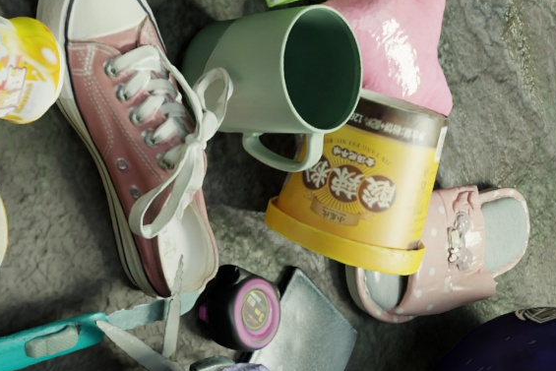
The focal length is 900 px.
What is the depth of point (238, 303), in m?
0.640
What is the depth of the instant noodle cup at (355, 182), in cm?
66.4
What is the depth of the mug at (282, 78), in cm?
63.0
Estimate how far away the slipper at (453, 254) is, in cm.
82.0
